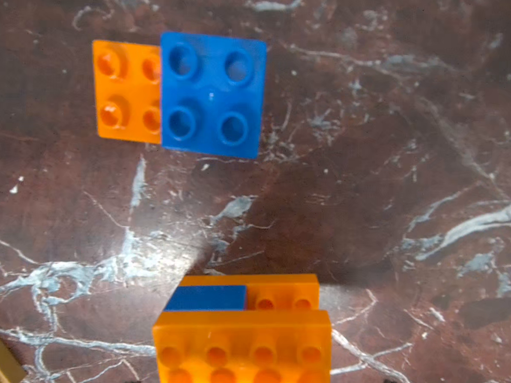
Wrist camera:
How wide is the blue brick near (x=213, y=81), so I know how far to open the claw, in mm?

Around 32 millimetres

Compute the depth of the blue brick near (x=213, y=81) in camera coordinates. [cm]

Around 8.8 centimetres

